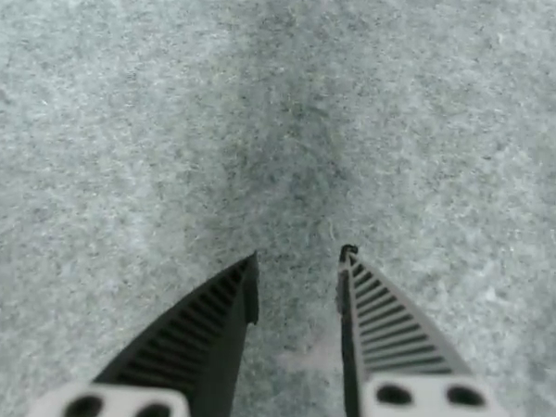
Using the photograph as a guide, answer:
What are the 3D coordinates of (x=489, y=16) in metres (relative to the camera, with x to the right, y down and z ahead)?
(0.104, -0.094, 0.203)

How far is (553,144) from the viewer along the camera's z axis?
7.44 inches

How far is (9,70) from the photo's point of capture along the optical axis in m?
0.19

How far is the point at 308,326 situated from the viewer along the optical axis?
16.8 cm

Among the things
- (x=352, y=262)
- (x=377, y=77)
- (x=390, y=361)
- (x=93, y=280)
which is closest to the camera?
(x=390, y=361)

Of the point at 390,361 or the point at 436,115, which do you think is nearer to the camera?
the point at 390,361

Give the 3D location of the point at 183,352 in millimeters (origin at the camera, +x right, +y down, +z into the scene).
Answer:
(-20, 31, 91)

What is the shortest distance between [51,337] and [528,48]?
24.8 centimetres

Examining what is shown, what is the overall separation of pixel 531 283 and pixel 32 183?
0.21 meters

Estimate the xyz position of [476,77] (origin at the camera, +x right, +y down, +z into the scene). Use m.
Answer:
(0.093, -0.062, 0.195)

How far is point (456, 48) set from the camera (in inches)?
7.79

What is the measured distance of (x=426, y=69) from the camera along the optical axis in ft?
0.64

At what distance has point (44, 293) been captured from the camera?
0.17 meters

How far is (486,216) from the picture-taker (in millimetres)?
180

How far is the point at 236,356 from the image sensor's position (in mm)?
109

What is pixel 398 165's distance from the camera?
0.18 m

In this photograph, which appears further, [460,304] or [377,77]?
[377,77]

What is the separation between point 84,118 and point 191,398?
0.15 metres

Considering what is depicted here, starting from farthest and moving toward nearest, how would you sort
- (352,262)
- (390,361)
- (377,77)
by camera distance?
1. (377,77)
2. (352,262)
3. (390,361)

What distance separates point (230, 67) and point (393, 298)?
135 mm

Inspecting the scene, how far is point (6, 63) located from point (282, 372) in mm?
183

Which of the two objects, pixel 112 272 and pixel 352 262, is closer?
pixel 352 262

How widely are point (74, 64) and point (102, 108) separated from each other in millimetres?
26
